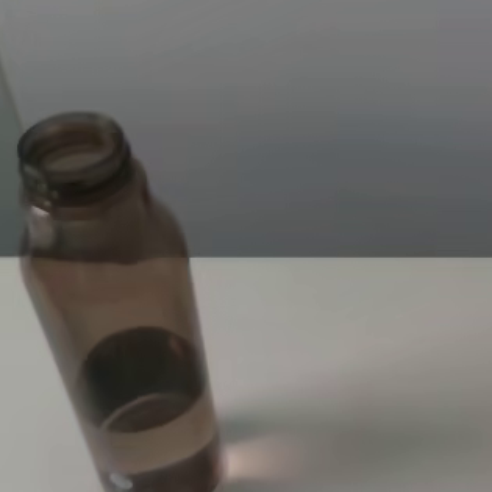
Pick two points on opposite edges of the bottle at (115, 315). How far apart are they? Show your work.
Actual span ≈ 6.2 cm
Endpoints: (49, 341), (192, 286)
Span in the image = √((192 - 49)² + (341 - 286)²) = 153 px
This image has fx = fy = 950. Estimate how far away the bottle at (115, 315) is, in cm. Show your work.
Depth = focal length · actual span / span in the image = 950 · 6.2 / 153 = 38.5 cm
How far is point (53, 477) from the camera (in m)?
0.50
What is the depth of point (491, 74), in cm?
67.4
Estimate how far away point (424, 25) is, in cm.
64.8
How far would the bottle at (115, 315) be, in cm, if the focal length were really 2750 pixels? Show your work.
Depth = focal length · actual span / span in the image = 2750 · 6.2 / 153 = 111.4 cm
